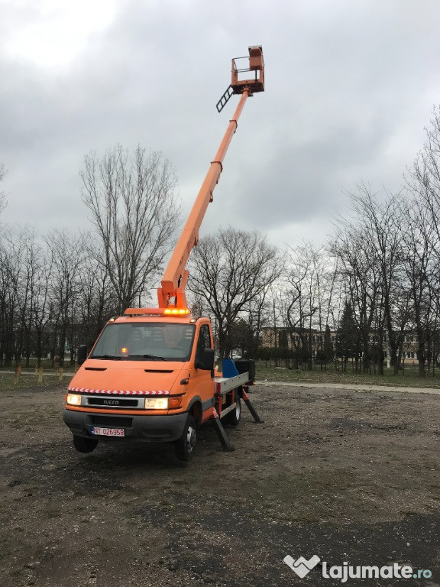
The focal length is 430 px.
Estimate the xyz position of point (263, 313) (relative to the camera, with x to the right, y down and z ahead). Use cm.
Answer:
(489, 229, 4847)

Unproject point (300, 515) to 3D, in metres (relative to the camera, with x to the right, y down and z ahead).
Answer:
(0.87, 2.41, 4.64)

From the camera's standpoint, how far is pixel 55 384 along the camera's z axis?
20281mm

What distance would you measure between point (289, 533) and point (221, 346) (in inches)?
1609

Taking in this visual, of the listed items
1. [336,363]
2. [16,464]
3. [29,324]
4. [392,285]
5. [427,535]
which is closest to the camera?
[427,535]

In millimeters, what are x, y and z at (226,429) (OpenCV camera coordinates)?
(145, 3022, 9539)

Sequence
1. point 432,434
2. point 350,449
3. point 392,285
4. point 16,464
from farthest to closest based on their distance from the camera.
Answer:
point 392,285, point 432,434, point 350,449, point 16,464

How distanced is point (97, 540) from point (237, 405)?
20.1 feet

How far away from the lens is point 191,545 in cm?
390

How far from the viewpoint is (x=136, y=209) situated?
29.5 metres

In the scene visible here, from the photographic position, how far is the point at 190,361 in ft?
21.8

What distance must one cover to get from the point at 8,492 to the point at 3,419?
19.2 feet

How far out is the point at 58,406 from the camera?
41.8ft

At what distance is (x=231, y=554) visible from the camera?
3.74m

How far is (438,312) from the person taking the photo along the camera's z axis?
27.3 meters

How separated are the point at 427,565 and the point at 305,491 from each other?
6.51 feet

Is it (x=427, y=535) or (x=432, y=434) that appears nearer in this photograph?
(x=427, y=535)

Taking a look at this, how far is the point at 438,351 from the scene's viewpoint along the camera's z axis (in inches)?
1244

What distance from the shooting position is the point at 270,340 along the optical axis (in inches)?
2140

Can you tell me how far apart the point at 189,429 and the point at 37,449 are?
116 inches

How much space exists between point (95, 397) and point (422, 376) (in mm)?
29200

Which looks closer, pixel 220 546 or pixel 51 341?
pixel 220 546

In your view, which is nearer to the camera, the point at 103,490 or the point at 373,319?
the point at 103,490
